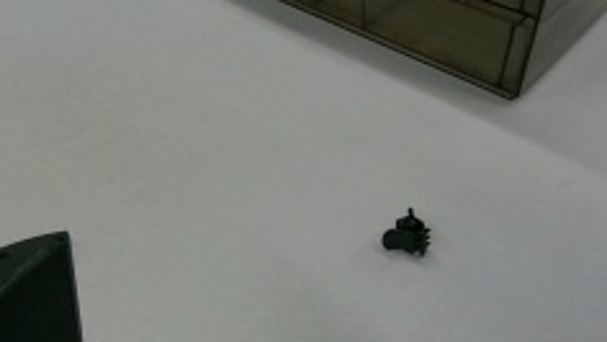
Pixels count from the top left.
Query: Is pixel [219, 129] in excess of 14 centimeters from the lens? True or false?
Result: True
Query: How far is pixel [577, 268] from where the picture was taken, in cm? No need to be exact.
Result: Pixel [577, 268] sits about 18 centimeters away.
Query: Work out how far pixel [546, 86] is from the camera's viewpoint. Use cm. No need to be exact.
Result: 24 centimeters from the camera.
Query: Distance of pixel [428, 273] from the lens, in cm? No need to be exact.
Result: It's 18 centimeters away.
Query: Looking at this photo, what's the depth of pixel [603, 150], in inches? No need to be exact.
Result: I'd estimate 8 inches.
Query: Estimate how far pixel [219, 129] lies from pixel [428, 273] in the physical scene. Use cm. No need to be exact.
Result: I'd say 11 centimeters.
